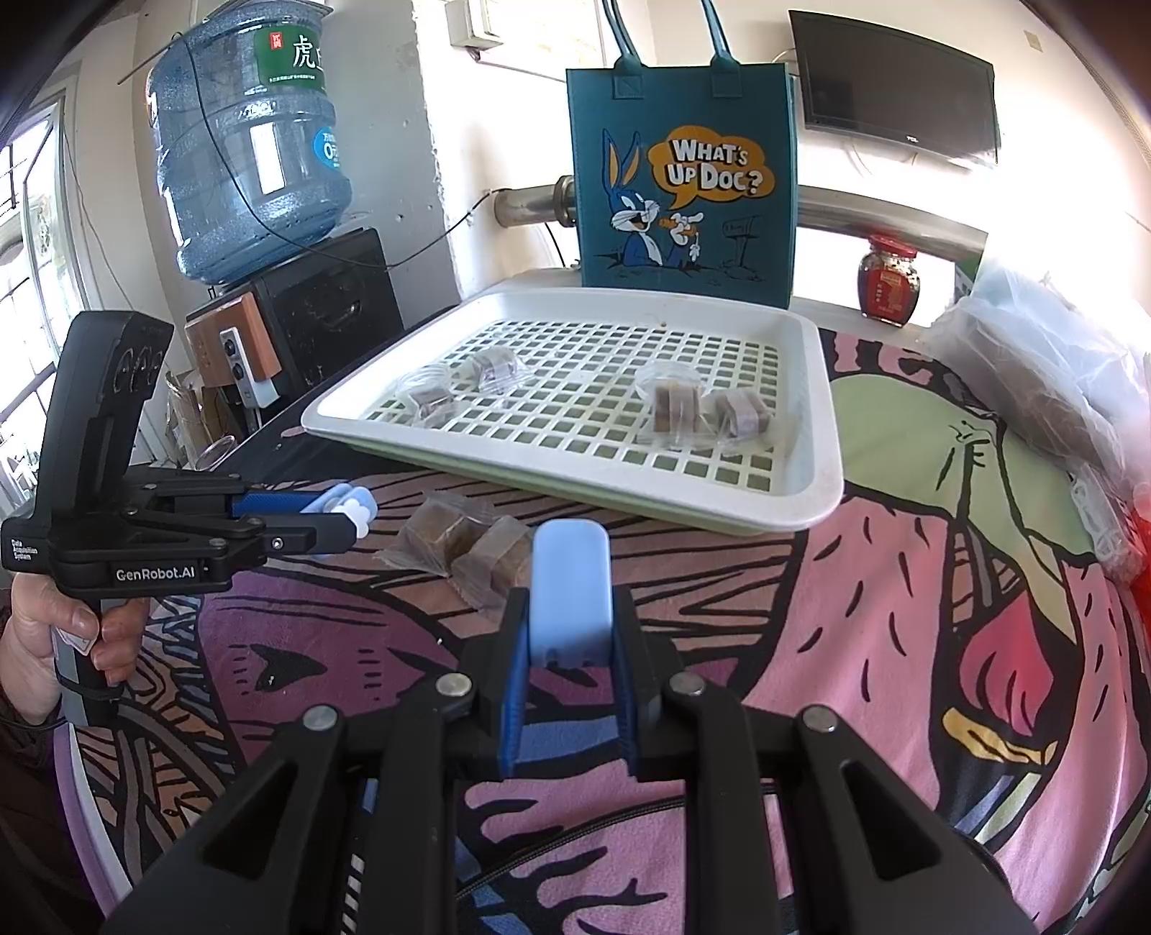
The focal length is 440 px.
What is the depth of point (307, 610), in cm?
17.8
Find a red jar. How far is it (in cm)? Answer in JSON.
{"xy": [889, 280], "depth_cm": 36.6}
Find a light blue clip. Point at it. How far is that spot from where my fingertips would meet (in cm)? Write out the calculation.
Where the fingertips would meet: pixel (573, 607), depth ≈ 12.9 cm
Light blue clip: pixel (569, 615), depth ≈ 10.5 cm
Forward = object depth - fingertip depth = 10.5 - 12.9 = -2.4 cm
Right of the fingertips ≈ -0.1 cm
Down from the fingertips ≈ -0.5 cm
Straight-line distance = √(forward² + right² + down²) = √((-2.4)² + (-0.1)² + (-0.5)²) = 2.5 cm
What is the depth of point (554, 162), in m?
0.665
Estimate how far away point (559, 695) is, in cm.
14.2
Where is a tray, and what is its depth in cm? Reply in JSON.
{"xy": [561, 433], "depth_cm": 24.5}
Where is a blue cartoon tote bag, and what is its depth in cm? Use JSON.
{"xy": [685, 157], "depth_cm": 37.8}
